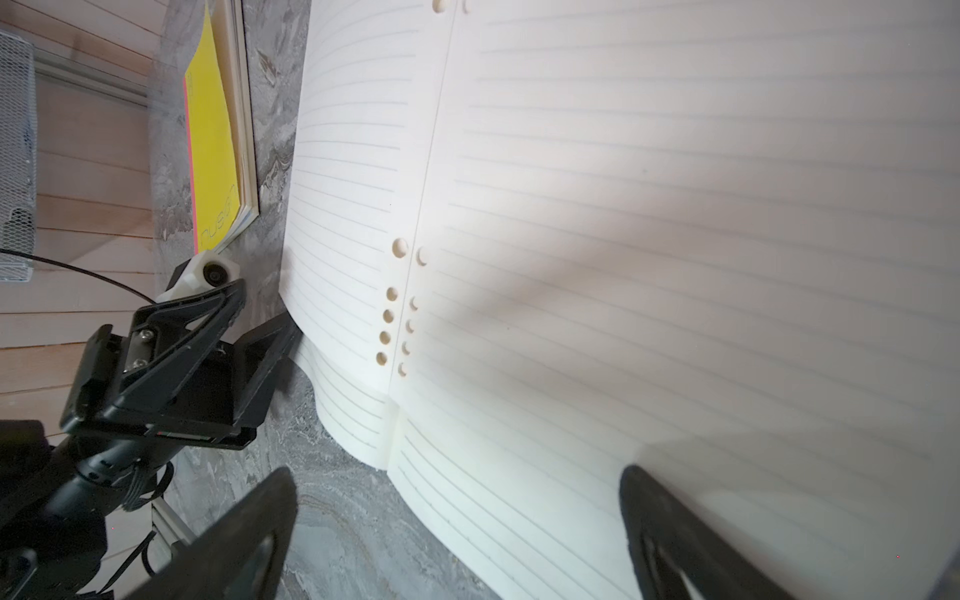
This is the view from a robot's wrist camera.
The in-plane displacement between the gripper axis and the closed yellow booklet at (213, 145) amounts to 25.5 cm left and 6.4 cm up.
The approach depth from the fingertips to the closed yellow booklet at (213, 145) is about 30.4 cm.
